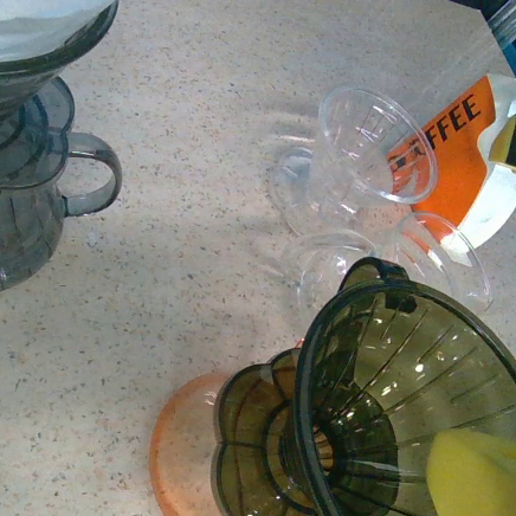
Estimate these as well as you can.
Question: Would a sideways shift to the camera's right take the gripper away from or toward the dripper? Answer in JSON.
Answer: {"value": "toward"}

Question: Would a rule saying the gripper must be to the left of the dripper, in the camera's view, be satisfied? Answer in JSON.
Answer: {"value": "yes"}

